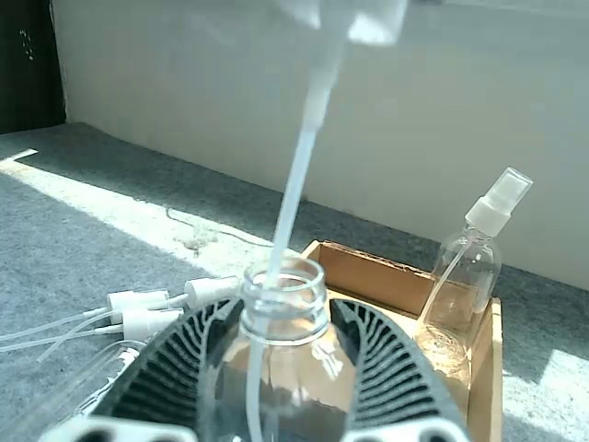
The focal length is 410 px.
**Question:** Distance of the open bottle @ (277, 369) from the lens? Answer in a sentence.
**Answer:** The camera sees the open bottle @ (277, 369) at a depth of 101 mm.

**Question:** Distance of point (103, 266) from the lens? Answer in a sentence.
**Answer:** The camera sees point (103, 266) at a depth of 362 mm.

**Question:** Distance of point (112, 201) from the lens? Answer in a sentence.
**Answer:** The camera sees point (112, 201) at a depth of 471 mm.

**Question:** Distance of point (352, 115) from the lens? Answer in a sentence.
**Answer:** The camera sees point (352, 115) at a depth of 466 mm.

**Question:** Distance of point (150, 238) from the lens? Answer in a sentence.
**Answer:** The camera sees point (150, 238) at a depth of 409 mm.

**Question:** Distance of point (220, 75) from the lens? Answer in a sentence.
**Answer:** The camera sees point (220, 75) at a depth of 531 mm.

